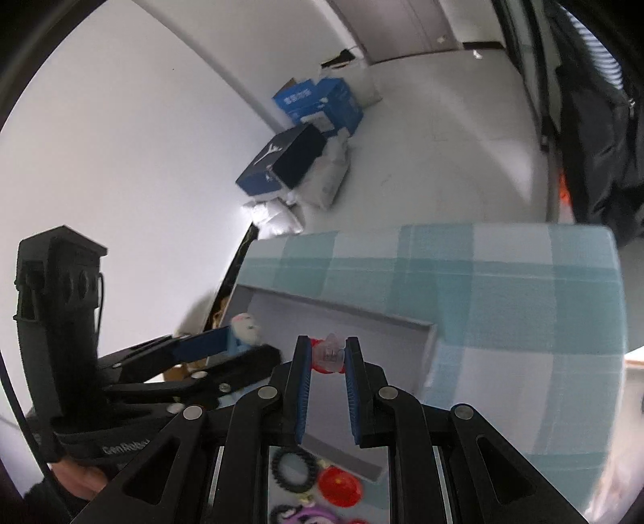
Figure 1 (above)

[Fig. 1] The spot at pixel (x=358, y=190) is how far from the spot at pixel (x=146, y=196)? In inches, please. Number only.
31.9
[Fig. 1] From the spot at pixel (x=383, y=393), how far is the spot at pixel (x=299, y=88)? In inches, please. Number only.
49.2
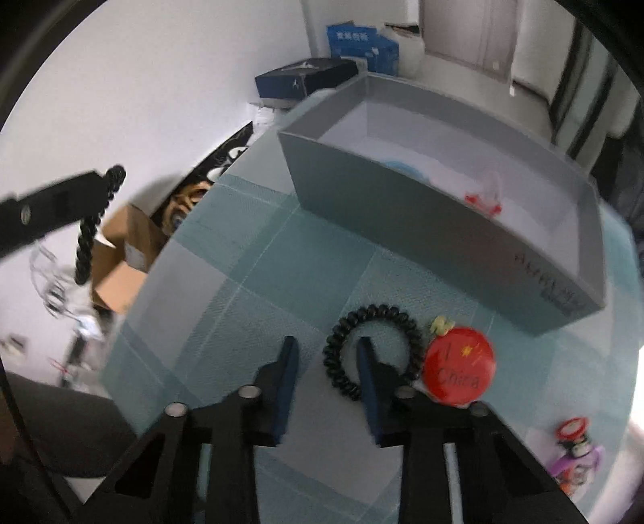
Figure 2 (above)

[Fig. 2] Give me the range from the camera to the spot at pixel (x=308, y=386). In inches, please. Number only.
4.7
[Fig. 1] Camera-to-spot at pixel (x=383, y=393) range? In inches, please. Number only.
3.0
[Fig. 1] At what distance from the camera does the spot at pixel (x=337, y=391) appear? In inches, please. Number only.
7.6
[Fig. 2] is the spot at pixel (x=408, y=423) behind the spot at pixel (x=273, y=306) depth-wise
No
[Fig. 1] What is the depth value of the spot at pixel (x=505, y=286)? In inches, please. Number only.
6.2
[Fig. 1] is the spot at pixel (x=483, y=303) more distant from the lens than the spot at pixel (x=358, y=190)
No
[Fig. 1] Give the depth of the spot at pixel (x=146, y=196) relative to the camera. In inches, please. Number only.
26.8
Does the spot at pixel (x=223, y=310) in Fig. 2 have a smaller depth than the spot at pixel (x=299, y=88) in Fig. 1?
Yes
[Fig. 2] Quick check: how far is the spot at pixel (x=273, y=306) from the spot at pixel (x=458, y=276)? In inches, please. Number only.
4.1
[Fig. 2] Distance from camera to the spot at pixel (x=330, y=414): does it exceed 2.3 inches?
Yes
